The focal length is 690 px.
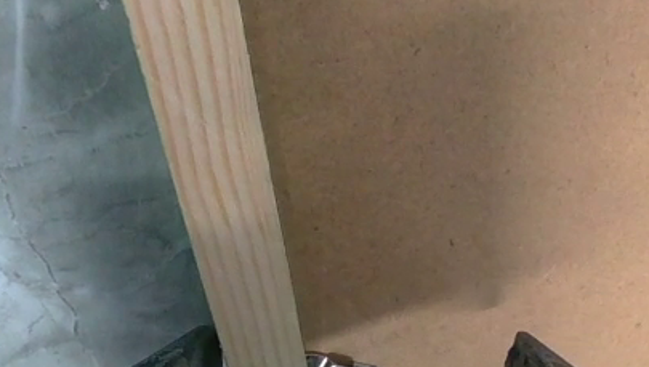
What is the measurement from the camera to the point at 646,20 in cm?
13.7

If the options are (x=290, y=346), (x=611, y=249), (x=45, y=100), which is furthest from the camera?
(x=611, y=249)

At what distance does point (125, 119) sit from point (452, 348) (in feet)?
0.305

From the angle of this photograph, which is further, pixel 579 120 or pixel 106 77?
pixel 579 120

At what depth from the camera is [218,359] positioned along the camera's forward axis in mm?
142

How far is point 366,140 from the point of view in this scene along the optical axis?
13.2 cm

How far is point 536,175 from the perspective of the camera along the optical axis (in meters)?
0.148

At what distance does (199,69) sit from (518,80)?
6.2 cm

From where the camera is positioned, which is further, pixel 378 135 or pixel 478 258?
pixel 478 258

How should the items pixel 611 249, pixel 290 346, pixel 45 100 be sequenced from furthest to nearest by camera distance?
pixel 611 249, pixel 290 346, pixel 45 100

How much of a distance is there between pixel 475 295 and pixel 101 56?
9.5cm

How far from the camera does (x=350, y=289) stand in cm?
14.8

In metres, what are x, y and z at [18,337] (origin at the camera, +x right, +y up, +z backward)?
(-0.059, -0.030, -0.138)

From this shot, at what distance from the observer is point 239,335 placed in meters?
0.136

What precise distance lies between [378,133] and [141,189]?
0.148ft

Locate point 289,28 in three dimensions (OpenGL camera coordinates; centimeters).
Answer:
(-0.5, 2.5, -11.8)

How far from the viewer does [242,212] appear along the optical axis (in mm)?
123

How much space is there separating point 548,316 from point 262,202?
3.50 inches

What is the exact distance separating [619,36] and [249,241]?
0.084 m

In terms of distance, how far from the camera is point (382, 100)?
5.09 inches

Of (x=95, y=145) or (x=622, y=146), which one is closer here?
(x=95, y=145)

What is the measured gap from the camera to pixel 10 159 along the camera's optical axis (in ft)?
0.402

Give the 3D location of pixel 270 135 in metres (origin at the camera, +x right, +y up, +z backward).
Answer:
(-0.009, 0.008, -0.126)
